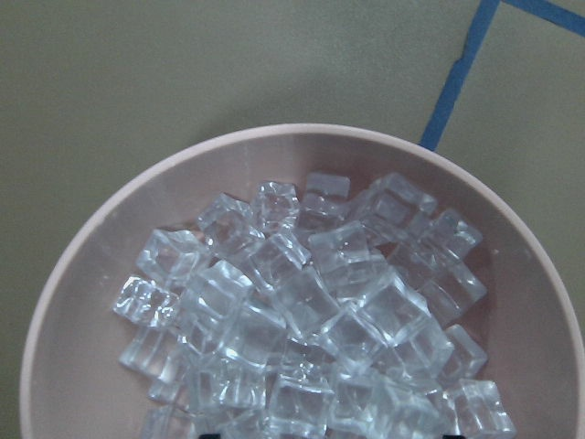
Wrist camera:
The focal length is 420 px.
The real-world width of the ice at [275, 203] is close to 0.02 m.
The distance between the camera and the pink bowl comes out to 0.18 m.
